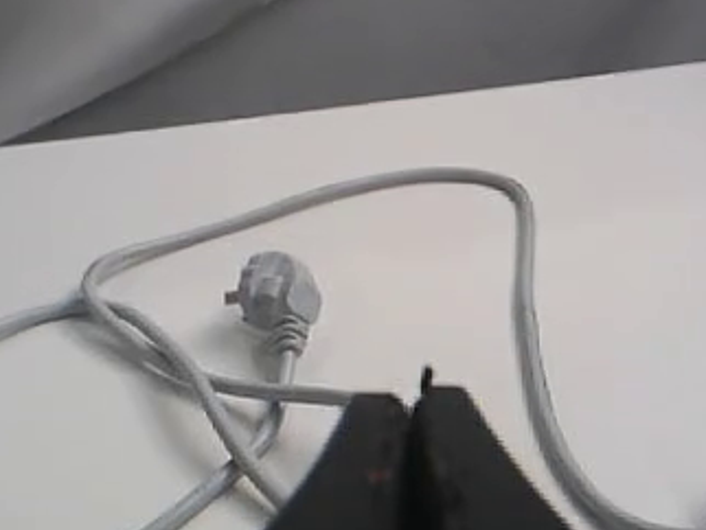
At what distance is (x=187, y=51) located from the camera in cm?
93.7

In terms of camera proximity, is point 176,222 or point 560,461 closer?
point 560,461

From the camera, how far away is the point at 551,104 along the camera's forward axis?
2.369 feet

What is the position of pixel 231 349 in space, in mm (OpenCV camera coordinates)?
(-53, 37, 475)

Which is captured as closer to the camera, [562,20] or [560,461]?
[560,461]

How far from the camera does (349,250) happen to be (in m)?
0.551

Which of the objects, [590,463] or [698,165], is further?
[698,165]

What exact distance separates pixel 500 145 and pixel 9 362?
0.328 metres

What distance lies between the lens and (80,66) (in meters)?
0.901

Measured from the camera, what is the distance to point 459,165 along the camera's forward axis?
633mm

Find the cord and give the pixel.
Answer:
(533,340)

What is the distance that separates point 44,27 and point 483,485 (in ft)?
2.772

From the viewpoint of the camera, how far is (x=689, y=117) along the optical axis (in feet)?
2.287

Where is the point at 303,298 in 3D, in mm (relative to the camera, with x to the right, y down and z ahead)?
(-21, 15, 469)

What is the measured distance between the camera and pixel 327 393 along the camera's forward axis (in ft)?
1.366

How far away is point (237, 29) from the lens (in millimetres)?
949

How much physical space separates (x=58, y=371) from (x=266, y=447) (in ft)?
0.352

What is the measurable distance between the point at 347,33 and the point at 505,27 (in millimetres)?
171
